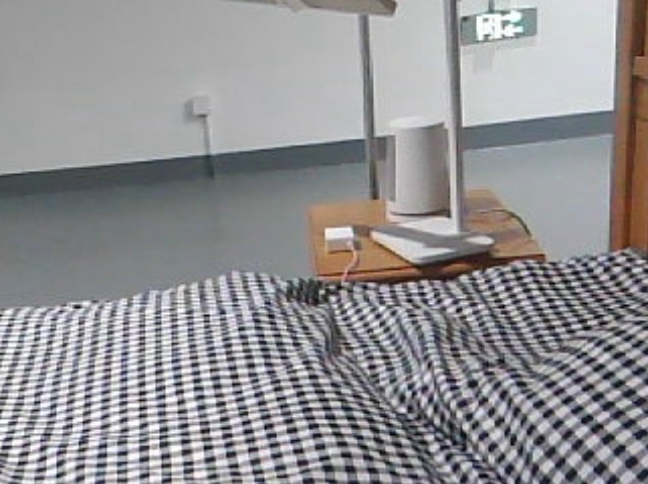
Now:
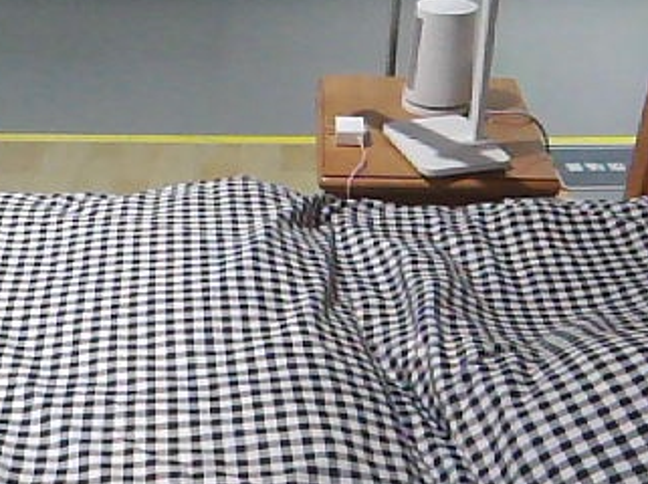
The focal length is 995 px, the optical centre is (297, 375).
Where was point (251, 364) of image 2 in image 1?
[259, 397]
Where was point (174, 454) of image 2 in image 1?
[189, 473]
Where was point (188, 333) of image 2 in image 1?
[196, 383]
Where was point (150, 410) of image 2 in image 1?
[163, 443]
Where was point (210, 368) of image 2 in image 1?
[220, 405]
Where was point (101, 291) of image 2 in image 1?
[110, 363]
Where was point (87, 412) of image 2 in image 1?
[101, 452]
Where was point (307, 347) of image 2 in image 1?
[314, 379]
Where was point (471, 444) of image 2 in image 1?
[485, 438]
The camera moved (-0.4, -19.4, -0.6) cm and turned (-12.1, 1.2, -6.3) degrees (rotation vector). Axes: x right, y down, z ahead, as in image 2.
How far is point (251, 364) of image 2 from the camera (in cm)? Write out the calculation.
In image 1: (259, 397)
Lens distortion: small
Without the rotation = (259, 397) rotated by (12.1, -1.2, 6.3) degrees = (247, 179)
Disparity in y = 179 - 364 = -185 px
Pixels from centre = 179 - 375 = -196 px
Depth = (focal length * move down - pixels from centre * move ahead) / disparity = (995 * (-19.4) - (-196) * (-0.6)) / (-185) = (-19303 - 117.6) / (-185) = -19420.6 / (-185) = 105.0 cm
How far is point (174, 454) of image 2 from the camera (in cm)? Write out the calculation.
In image 1: (189, 473)
Lens distortion: small
Without the rotation = (189, 473) rotated by (12.1, -1.2, 6.3) degrees = (169, 249)
Disparity in y = 249 - 454 = -205 px
Pixels from centre = 249 - 375 = -126 px
Depth = (focal length * move down - pixels from centre * move ahead) / disparity = (995 * (-19.4) - (-126) * (-0.6)) / (-205) = (-19303 - 75.6) / (-205) = -19378.6 / (-205) = 94.5 cm
